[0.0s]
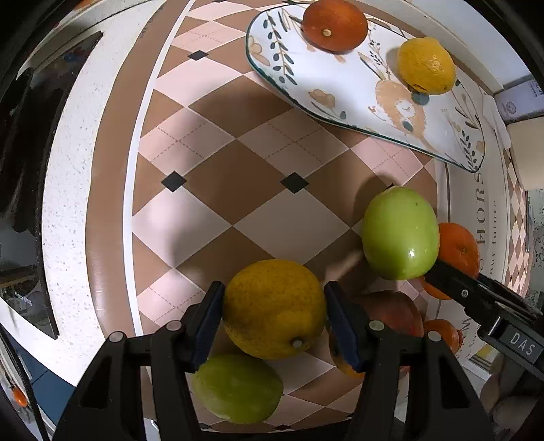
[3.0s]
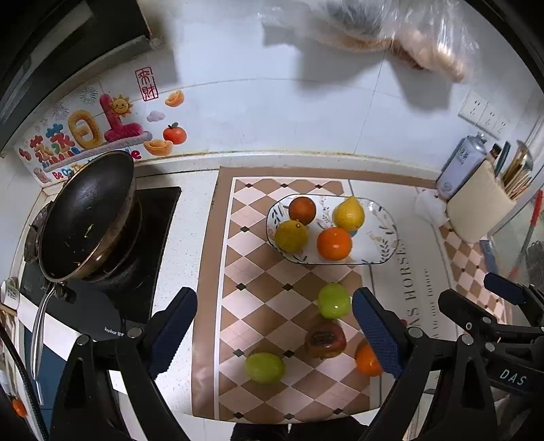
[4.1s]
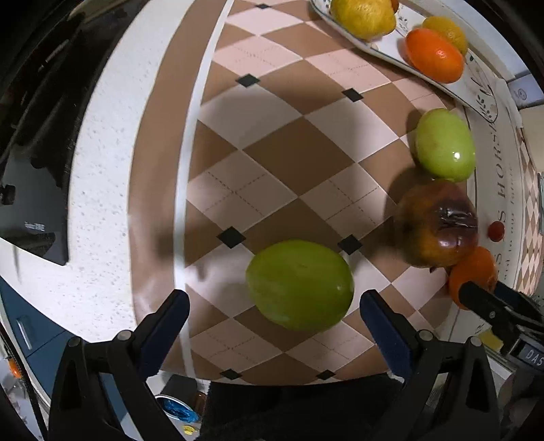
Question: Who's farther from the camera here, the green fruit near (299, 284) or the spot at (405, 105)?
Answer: That would be the spot at (405, 105).

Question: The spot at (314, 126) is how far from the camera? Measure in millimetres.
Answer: I'd say 136 mm.

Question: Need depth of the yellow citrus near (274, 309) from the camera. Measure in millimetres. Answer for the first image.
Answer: 90 mm from the camera.

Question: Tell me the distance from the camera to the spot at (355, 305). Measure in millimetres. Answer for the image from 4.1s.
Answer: 149 mm.

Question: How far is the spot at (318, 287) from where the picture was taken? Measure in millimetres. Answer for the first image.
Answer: 106 mm, roughly.

